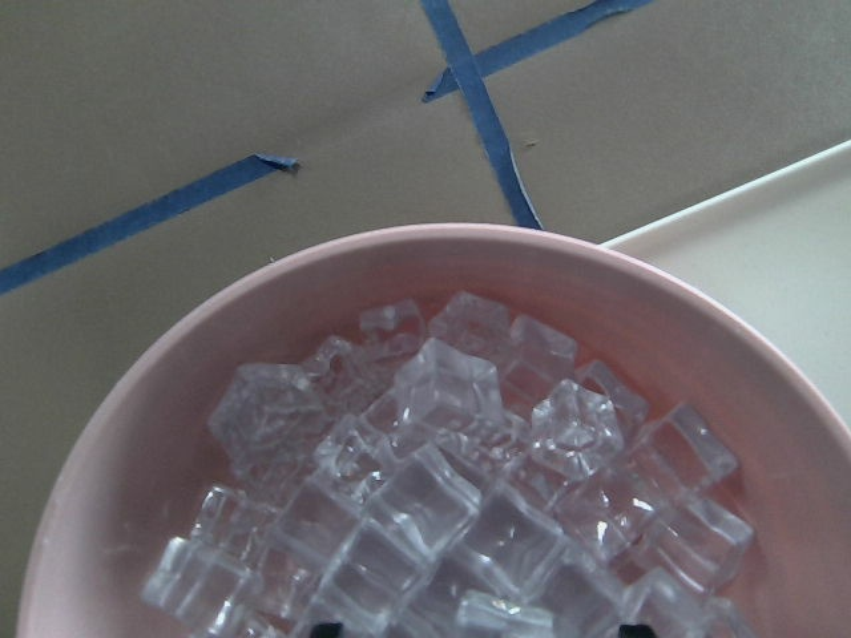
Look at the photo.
camera-to-ice @ column 575, row 422 distance (centimeters): 17.3
true width of the ice @ column 575, row 422 (centimeters): 2.5
